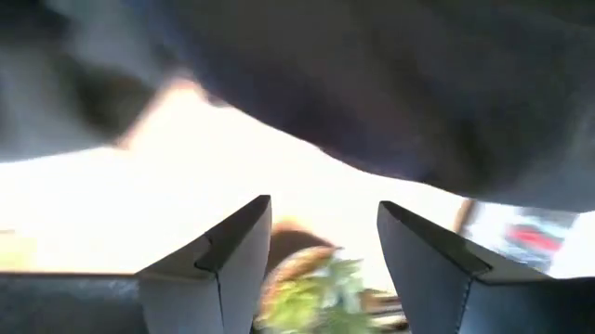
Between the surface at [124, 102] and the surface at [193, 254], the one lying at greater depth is the surface at [124, 102].
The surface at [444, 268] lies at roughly 2.7 inches from the camera.
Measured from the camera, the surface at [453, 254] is 2.6 inches away.
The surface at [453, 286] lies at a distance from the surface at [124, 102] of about 7.9 inches.
